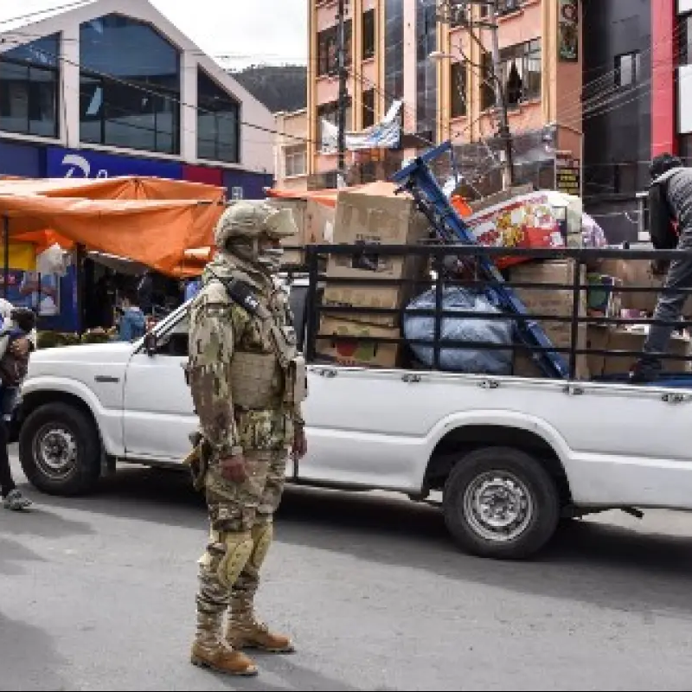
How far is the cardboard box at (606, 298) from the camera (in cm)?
694.9
